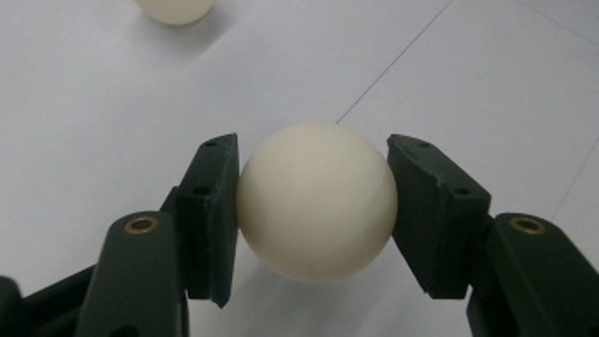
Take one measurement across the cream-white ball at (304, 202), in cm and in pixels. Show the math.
Real span ≈ 4.2 cm
Opposite edges: (238, 202), (396, 202)
Apparent span = 396 - 238 = 158 px
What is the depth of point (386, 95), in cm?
16.7
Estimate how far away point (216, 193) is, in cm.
8.3
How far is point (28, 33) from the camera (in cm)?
17.0
